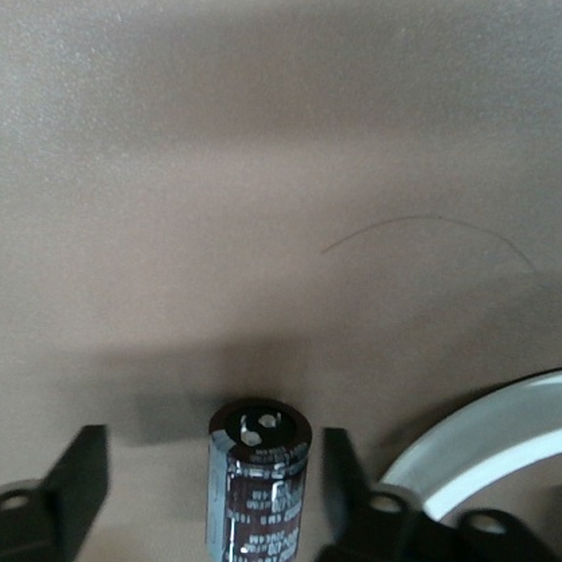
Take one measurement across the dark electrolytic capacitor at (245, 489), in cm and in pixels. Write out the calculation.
Actual size ≈ 2.8 cm
Opposite edges: (207, 488), (304, 491)
Size in pixels = √((304 − 207)² + (491 − 488)²) = 97 px
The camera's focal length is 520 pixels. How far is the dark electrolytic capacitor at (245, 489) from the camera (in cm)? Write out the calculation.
Distance = focal length × actual size / size in pixels = 520 × 2.8 / 97 = 15.0 cm
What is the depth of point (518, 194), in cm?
14.3
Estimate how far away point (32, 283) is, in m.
0.15
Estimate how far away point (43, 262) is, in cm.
15.2
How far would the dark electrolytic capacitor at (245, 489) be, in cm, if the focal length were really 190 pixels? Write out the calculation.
Distance = focal length × actual size / size in pixels = 190 × 2.8 / 97 = 5.5 cm
